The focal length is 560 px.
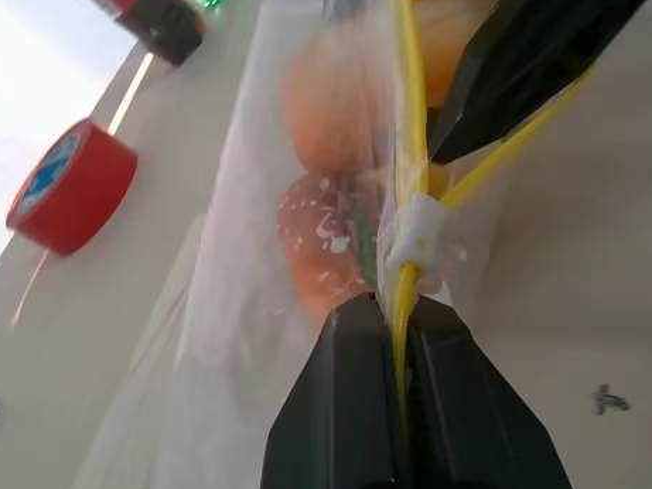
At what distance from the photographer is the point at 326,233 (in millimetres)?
174

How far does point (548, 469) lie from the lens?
6.0cm

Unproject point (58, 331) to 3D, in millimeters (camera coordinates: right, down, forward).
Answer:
(-179, 59, 372)

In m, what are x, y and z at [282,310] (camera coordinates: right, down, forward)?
(-0.017, 0.026, 0.214)

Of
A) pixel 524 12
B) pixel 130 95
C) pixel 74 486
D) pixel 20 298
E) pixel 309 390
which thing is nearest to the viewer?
pixel 309 390

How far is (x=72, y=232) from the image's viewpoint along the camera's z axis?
42.3 cm

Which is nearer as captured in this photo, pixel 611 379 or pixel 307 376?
pixel 307 376

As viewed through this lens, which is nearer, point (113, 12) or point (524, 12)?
point (524, 12)

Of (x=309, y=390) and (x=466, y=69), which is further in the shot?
(x=466, y=69)

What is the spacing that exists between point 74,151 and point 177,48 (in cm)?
14.3

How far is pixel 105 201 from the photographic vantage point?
1.390 feet

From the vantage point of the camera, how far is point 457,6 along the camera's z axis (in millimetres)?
151

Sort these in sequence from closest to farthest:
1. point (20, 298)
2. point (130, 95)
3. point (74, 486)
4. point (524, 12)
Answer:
point (524, 12) < point (74, 486) < point (20, 298) < point (130, 95)

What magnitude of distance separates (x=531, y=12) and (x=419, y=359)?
7.8 cm

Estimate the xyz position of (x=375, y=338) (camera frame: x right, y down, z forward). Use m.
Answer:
(0.007, 0.013, 0.074)

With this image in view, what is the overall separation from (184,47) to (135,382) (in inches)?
13.50

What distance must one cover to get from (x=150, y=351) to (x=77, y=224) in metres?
0.192

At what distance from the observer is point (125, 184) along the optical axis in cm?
43.3

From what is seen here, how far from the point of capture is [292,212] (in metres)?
0.194

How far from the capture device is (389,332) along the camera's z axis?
0.078 m

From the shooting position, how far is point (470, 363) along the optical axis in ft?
0.232

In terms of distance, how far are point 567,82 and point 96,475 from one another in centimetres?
24.3
